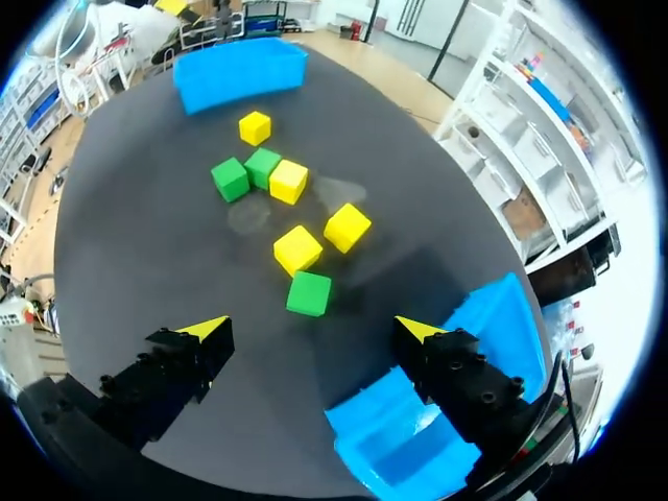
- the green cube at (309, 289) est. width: 3.0 cm
